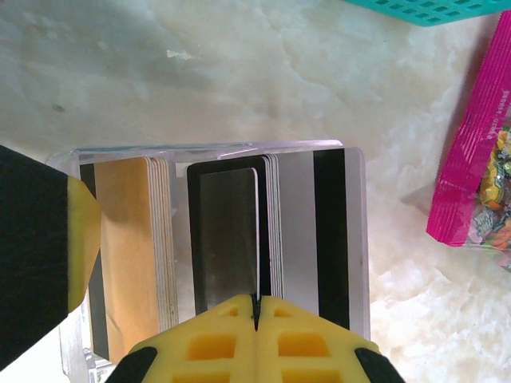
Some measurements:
* **forward distance from fingertips along the gripper's pointing direction to the pink candy bag @ [471, 205]:** 121 mm
* **the pink candy bag @ [471, 205] lateral offset from jaws:** right: 149 mm
